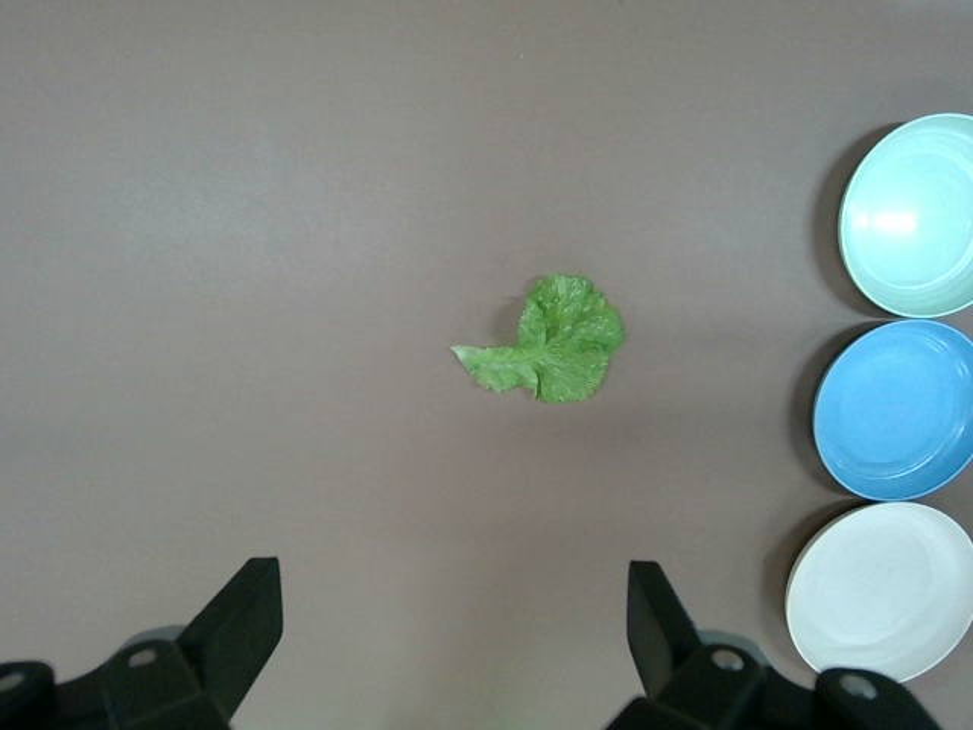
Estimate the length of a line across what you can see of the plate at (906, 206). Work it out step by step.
Real span ≈ 18.7 cm
Opposite edges: (906, 125), (906, 315)
Span in the image = 315 - 125 = 190 px
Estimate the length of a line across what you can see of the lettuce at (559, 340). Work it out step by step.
Real span ≈ 14.0 cm
Opposite edges: (497, 389), (608, 303)
Span in the image = √((608 - 497)² + (389 - 303)²) = 140 px
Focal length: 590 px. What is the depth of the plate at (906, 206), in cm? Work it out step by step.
Depth = focal length · real span / span in the image = 590 · 18.7 / 190 = 58.1 cm
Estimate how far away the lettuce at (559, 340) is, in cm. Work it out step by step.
Depth = focal length · real span / span in the image = 590 · 14.0 / 140 = 59.0 cm
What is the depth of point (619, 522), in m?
0.642
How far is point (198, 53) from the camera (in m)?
0.533
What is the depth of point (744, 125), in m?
0.580
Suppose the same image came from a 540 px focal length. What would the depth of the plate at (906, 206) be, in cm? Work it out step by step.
Depth = focal length · real span / span in the image = 540 · 18.7 / 190 = 53.1 cm
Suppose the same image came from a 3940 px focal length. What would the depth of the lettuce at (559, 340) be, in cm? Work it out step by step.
Depth = focal length · real span / span in the image = 3940 · 14.0 / 140 = 394.0 cm
